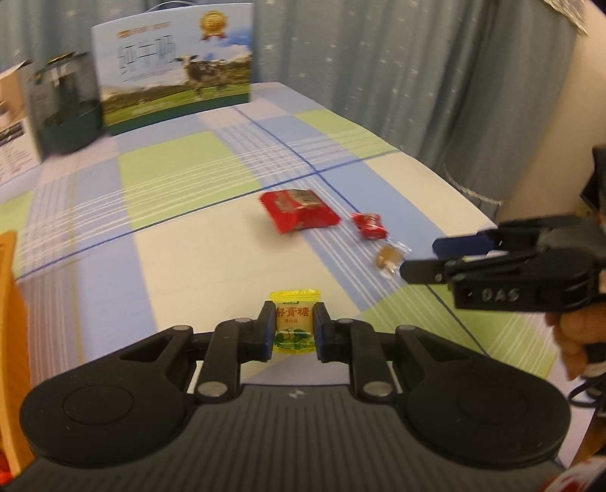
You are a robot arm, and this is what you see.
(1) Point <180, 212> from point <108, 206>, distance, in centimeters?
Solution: 9 cm.
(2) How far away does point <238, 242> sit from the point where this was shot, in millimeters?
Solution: 252 mm.
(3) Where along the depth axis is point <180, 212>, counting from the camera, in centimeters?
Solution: 27 cm.
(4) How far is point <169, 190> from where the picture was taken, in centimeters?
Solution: 29 cm.
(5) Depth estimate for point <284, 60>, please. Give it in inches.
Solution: 26 in.
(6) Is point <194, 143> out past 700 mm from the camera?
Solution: No.
